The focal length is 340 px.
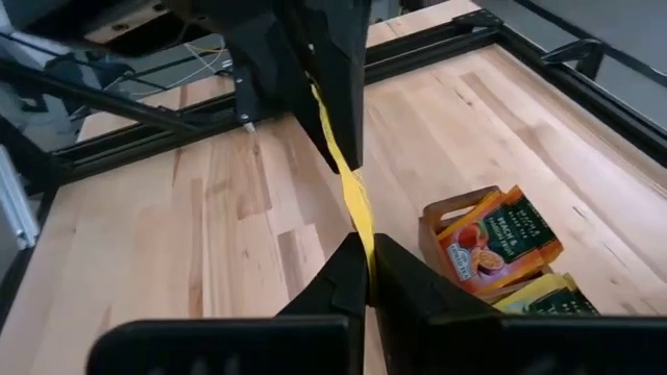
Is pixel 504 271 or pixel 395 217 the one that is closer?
pixel 504 271

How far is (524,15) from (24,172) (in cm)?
261.7

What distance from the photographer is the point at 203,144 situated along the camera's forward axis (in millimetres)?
510

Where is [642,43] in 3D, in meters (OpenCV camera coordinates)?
(1.616, -0.771, 1.790)

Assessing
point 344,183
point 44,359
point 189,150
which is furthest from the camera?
point 189,150

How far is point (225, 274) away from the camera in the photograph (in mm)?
359

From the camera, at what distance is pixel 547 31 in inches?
79.40

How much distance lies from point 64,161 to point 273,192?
349mm

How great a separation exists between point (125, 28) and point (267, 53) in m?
0.061

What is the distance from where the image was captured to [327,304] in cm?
6.1

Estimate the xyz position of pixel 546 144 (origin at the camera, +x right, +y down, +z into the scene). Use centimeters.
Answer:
(24.2, -5.0, 39.3)

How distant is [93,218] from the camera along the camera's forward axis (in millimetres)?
450

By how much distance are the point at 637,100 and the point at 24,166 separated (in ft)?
7.041

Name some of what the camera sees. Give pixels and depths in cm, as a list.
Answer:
- wooden tea box (490, 245): 26.9 cm

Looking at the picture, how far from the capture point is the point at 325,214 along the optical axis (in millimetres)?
387

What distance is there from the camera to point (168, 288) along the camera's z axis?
36.1 centimetres

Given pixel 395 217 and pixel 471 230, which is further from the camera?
pixel 395 217

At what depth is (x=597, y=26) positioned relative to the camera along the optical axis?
77.21 inches
